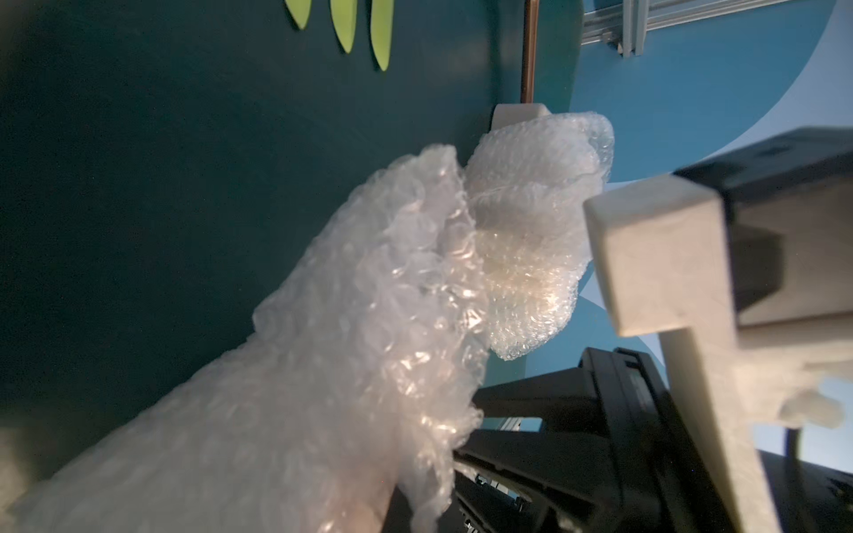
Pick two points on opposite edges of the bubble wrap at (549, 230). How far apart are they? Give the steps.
Physical size ≈ 14.6 cm
Edge pixels: (532, 120), (565, 323)
Size in pixels = sqrt((565 - 532)^2 + (323 - 120)^2) = 206 px
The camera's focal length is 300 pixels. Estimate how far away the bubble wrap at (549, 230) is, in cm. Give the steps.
Depth = focal length * physical size / size in pixels = 300 * 14.6 / 206 = 21.3 cm
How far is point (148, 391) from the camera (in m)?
0.10
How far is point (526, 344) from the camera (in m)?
0.26
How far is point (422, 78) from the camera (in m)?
0.19
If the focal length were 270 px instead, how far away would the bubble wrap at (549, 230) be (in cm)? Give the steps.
Depth = focal length * physical size / size in pixels = 270 * 14.6 / 206 = 19.1 cm
